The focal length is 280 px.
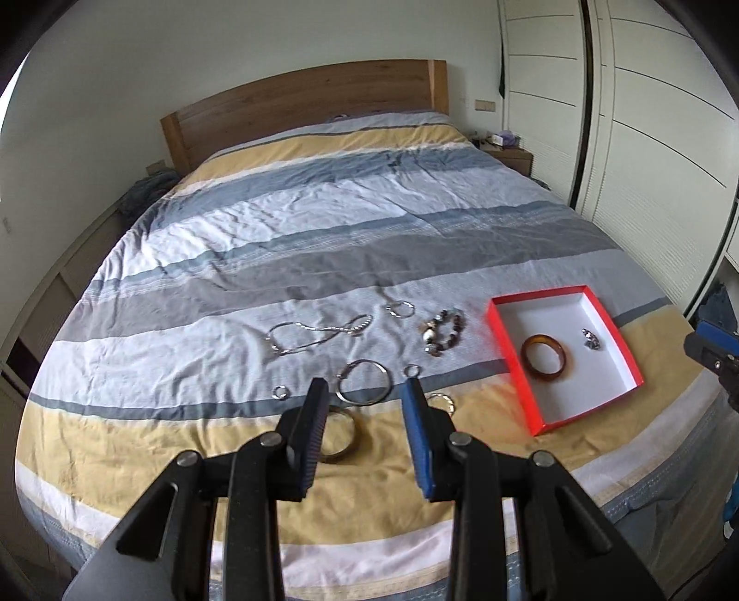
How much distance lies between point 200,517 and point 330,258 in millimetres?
537

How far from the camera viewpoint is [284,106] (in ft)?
4.396

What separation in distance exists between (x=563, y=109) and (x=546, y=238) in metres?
1.276

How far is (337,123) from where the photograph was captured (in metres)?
1.298

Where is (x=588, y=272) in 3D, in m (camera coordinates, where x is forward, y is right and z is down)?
(0.451, 0.460, -0.080)

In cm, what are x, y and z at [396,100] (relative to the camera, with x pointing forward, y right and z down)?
(141.3, 18.8, -131.7)

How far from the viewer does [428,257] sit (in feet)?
1.735

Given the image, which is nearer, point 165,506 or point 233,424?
point 165,506

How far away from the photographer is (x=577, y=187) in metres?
1.171

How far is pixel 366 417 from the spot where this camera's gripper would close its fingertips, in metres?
0.219

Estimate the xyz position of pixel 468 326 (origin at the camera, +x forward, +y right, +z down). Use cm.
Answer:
(40.4, 15.3, 2.2)

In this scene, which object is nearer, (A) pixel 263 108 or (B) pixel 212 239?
(B) pixel 212 239

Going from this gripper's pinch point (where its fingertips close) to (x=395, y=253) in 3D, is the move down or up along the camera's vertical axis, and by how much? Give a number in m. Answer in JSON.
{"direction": "up", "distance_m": 0.149}

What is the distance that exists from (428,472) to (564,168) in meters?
1.841

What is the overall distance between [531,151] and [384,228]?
1608mm

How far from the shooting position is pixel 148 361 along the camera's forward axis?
1.334 ft

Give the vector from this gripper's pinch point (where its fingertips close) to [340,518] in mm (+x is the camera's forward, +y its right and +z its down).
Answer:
(107, -26, 180)

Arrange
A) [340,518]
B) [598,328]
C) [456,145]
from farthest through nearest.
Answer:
[456,145]
[598,328]
[340,518]

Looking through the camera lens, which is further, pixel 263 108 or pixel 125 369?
pixel 263 108

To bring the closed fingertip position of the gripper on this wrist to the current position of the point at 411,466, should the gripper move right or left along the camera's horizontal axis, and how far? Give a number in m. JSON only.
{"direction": "right", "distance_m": 0.051}

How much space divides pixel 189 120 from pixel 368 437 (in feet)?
6.570

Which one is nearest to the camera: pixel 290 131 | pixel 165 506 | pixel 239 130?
pixel 165 506

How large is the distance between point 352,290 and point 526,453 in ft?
1.196

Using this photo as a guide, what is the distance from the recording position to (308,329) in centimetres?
43.3

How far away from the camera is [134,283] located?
1.986ft

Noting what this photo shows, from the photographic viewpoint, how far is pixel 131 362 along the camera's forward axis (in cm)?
40.6

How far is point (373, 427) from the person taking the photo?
12.50 inches
